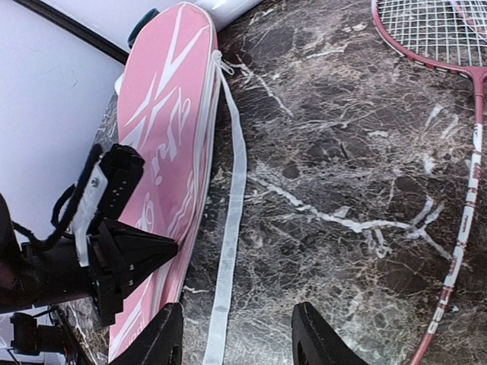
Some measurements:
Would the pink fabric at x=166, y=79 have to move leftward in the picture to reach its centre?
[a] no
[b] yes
a
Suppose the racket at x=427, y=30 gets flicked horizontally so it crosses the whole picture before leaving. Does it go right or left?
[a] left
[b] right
a
